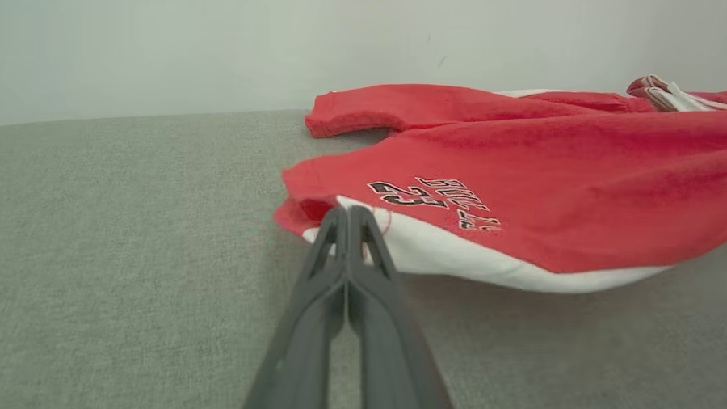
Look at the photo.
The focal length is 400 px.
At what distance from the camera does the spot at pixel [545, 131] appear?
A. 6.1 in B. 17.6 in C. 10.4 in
C. 10.4 in
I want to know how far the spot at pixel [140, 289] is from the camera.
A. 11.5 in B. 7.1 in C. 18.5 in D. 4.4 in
B. 7.1 in
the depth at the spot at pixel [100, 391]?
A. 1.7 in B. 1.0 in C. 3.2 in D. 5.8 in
D. 5.8 in
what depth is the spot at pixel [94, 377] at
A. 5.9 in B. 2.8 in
A. 5.9 in
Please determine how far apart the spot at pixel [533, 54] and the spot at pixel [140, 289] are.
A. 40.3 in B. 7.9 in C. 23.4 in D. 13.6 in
C. 23.4 in
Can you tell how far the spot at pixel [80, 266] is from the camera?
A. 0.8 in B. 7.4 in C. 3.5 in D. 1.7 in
B. 7.4 in
